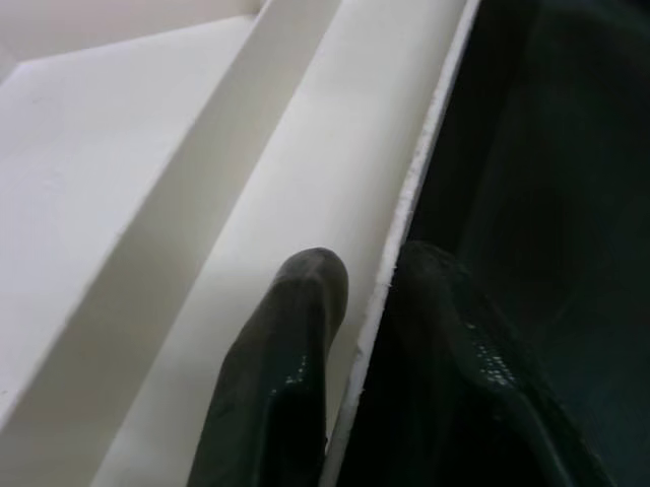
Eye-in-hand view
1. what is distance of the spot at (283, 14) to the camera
approximately 17.0 cm
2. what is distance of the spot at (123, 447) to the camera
approximately 13.3 cm
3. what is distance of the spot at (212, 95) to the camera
approximately 14.7 cm
